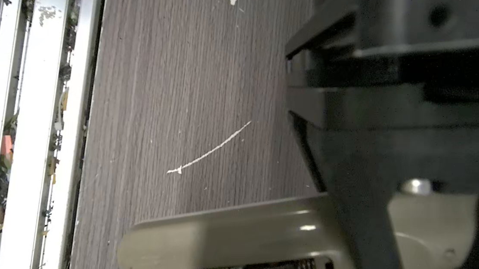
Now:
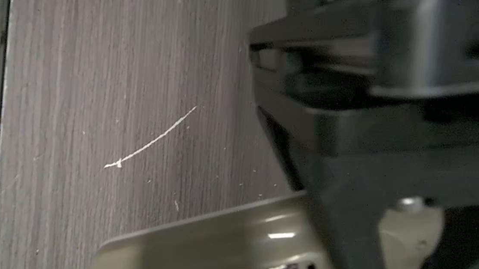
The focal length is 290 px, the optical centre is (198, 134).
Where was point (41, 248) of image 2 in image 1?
[112, 240]
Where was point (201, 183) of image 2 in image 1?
[254, 194]
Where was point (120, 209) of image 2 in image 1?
[179, 212]
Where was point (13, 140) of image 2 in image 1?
[96, 145]
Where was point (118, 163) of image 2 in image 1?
[179, 170]
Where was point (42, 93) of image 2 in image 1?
[120, 106]
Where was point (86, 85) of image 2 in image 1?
[155, 100]
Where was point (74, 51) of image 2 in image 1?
[147, 72]
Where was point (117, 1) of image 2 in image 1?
[183, 28]
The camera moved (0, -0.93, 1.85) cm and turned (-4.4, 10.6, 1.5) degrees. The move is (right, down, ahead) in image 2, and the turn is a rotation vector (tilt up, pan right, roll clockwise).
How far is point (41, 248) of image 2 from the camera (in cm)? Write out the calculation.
Same point in image 1: (112, 240)
Lens distortion: small, but non-square pixels can throw off triangulation
Depth by eye ≈ 18.9 cm
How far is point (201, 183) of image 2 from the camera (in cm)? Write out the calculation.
Same point in image 1: (254, 194)
Lens distortion: small
Without the rotation = (254, 194) rotated by (4.4, -10.6, -1.5) degrees = (201, 169)
Disparity in y = 169 - 183 = -14 px
Pixels from centre = 169 - 134 = 35 px
Depth = (focal length * move down - pixels from centre * move ahead) / disparity = (290 * (-0.93) - 35 * 1.85) / (-14) = (-269.7 - 64.75) / (-14) = -334.45 / (-14) = 23.9 cm
